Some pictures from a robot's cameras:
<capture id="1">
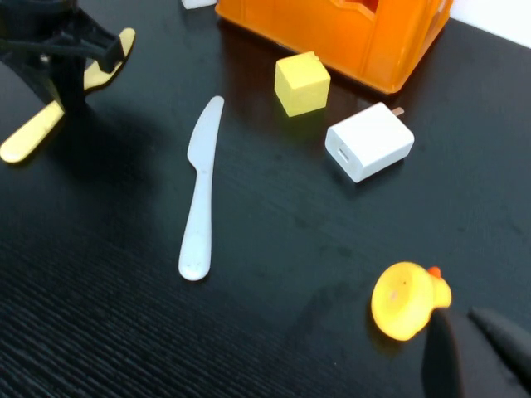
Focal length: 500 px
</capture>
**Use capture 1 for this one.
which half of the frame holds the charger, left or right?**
Right.

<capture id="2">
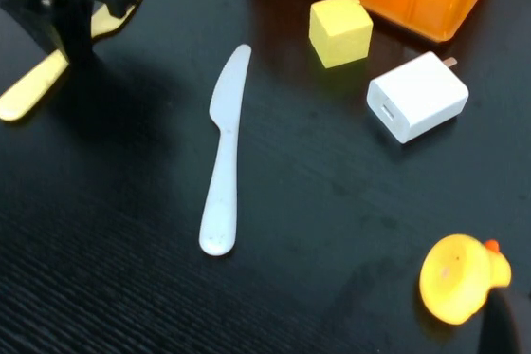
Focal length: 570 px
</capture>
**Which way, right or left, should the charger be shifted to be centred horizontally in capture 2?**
Left.

